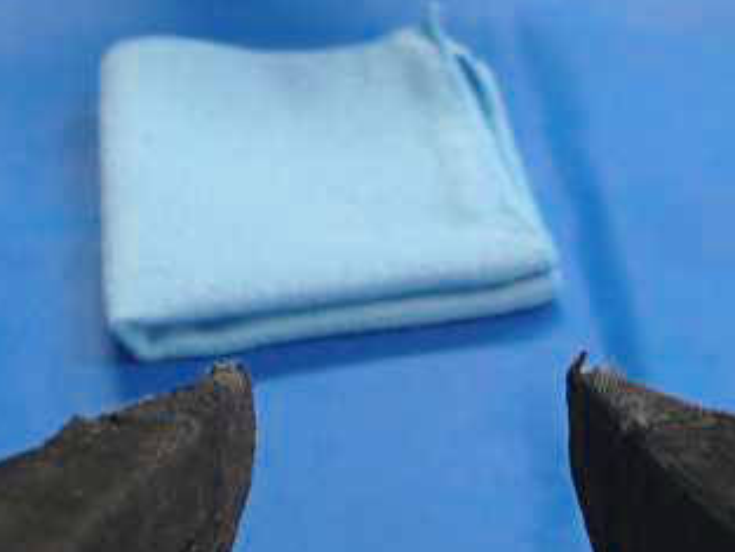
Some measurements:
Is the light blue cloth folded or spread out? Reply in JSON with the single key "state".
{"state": "folded"}
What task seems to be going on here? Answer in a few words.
Folding or picking up a cloth
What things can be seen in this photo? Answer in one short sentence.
A light blue cloth on a blue surface, and two dark gripper fingers.
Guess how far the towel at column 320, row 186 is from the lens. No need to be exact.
Around 50 cm.
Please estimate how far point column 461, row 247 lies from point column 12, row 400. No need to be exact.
The distance is about 15 cm.
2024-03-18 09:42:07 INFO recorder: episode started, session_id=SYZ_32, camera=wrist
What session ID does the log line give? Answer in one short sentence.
The session ID is SYZ_32.
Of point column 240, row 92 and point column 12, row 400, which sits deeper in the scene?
Probably point column 240, row 92.
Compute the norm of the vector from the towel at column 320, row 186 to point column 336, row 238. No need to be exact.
It's about 3 cm.
